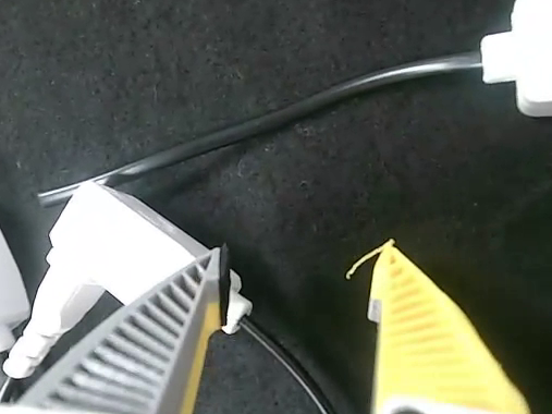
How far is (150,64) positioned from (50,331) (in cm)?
9.2

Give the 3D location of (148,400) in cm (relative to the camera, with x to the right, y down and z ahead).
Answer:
(-2.0, 3.0, 7.8)

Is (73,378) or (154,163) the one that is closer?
(73,378)

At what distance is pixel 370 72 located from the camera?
14.5 cm

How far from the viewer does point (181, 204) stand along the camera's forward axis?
157 millimetres

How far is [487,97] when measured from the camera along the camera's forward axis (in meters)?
0.136

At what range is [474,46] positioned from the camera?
0.138 m

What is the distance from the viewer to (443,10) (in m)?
0.141

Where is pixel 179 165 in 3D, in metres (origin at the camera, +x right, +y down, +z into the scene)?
(-0.032, -0.014, 0.159)

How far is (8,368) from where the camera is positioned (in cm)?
14.9

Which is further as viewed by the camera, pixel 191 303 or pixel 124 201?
pixel 124 201

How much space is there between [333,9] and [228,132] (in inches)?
1.94

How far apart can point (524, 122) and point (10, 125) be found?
0.569 ft

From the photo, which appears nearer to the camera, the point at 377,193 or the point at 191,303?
the point at 191,303

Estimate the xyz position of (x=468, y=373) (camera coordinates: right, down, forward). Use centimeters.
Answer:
(3.5, 3.0, 9.3)

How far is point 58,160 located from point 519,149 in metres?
0.148

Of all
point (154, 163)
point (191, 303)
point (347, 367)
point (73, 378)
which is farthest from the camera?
point (154, 163)

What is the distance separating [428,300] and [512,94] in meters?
0.062

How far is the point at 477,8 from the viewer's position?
13.9 centimetres

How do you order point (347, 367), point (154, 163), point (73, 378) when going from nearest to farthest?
1. point (73, 378)
2. point (347, 367)
3. point (154, 163)

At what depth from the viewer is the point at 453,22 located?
0.460 feet

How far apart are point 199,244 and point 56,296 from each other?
45 mm

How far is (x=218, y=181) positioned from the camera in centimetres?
15.5
